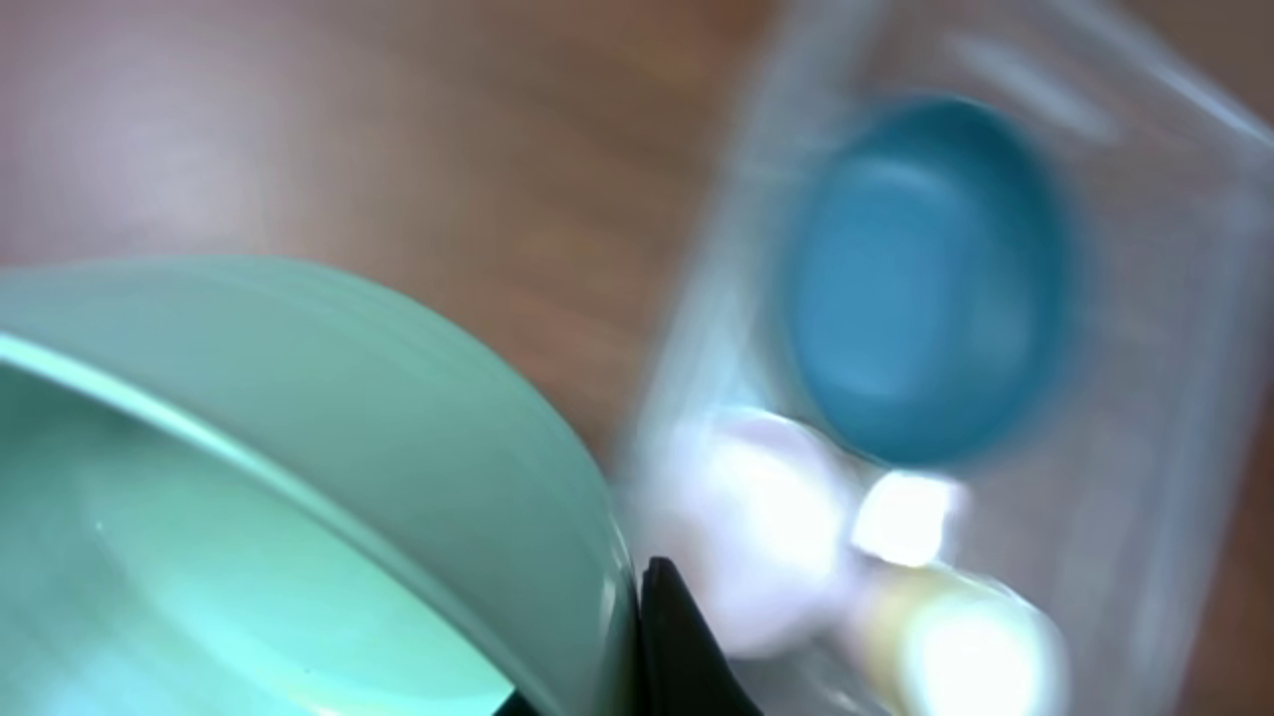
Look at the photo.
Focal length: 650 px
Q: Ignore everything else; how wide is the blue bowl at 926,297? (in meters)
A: roughly 0.172 m
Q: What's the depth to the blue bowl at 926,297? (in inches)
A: roughly 15.4 in
